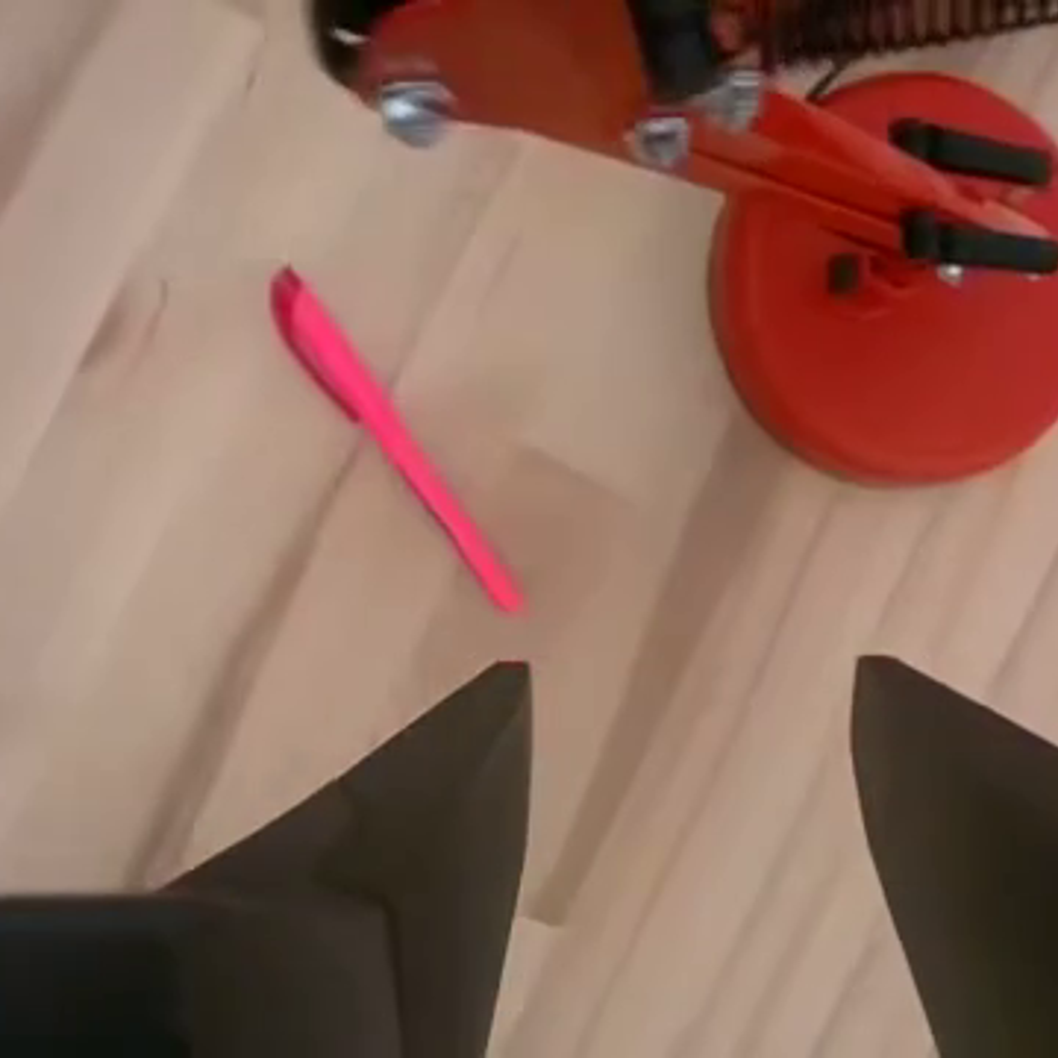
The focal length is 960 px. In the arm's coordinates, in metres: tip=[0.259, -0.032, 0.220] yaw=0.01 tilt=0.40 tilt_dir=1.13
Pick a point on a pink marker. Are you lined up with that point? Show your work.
Pink marker: at (312, 336)
Spot straight below the gripper: (521, 585)
Error right in the image ≈ -0.070 m
Error up in the image ≈ 0.085 m
Image right, in the arm's axes = (cos(yaw), sin(yaw)) = (cos(0.01), sin(0.01)) = (1.000, 0.010)
Image up, in the arm's axes = (-sin(yaw), cos(yaw)) = (-0.010, 1.000)
Move = error right · image right + error up · image up = -0.070 · (1.000, 0.010) + 0.085 · (-0.010, 1.000) = (-0.071, 0.084) m
Target = tip + move = (0.259, -0.032) + (-0.071, 0.084) = (0.188, 0.052) m
Distance to move = √((-0.071)² + 0.084²) = 0.110 m
Lined up (within 0.02 m)? 0.110 ≥ 0.02, so no
